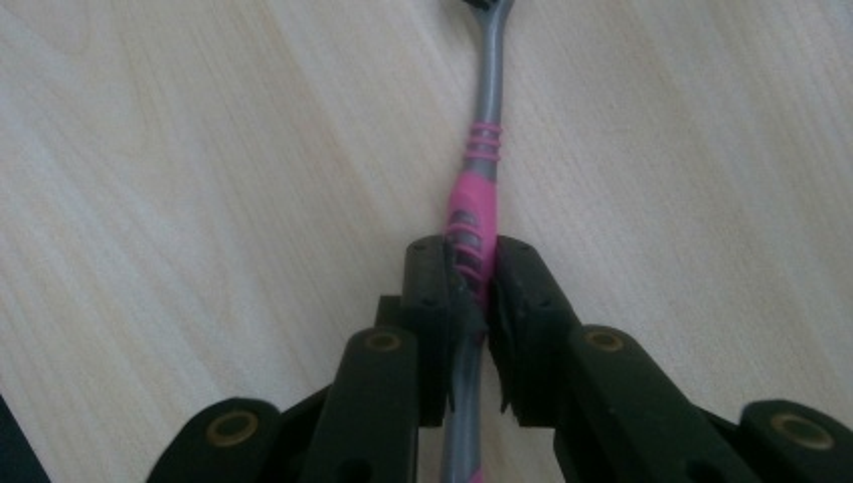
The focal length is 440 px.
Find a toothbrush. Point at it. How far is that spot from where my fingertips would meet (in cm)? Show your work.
Where the fingertips would meet: pixel (460, 266), depth ~ 11.2 cm
Toothbrush: pixel (471, 210), depth ~ 9.1 cm
Ahead = object depth - fingertip depth = 9.1 - 11.2 = -2.1 cm
Right of the fingertips ~ 0.1 cm
Down from the fingertips ~ -1.3 cm
Straight-line distance = sqrt(ahead**2 + right**2 + down**2) = sqrt((-2.1)**2 + 0.1**2 + (-1.3)**2) = 2.5 cm
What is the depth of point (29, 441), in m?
0.12
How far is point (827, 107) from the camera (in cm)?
11.5
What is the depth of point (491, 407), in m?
0.12
